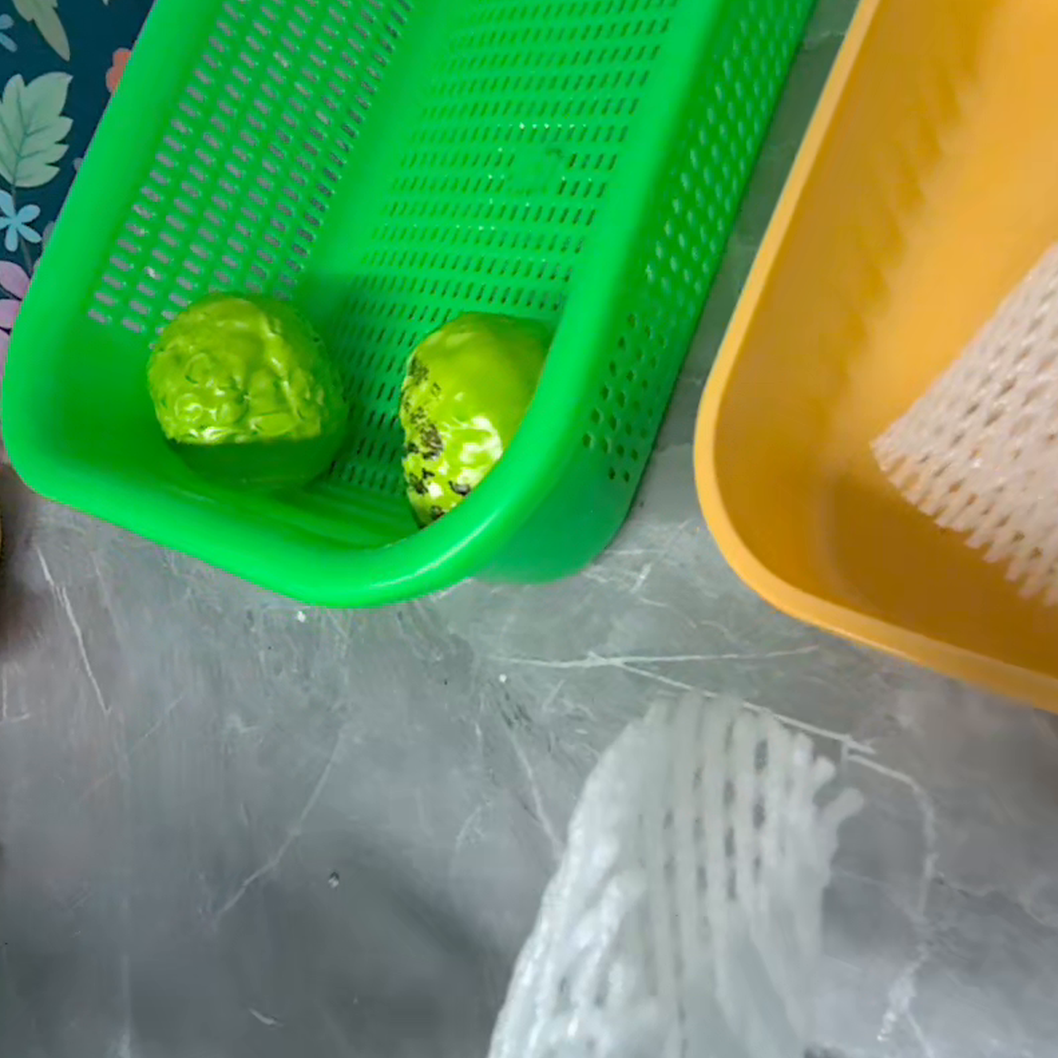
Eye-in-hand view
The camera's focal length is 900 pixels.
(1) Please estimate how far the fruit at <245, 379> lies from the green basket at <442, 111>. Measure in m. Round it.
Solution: Roughly 0.17 metres
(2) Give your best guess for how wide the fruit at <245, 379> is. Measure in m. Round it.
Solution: Roughly 0.07 metres
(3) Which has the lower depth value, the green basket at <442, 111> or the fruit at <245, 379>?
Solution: The fruit
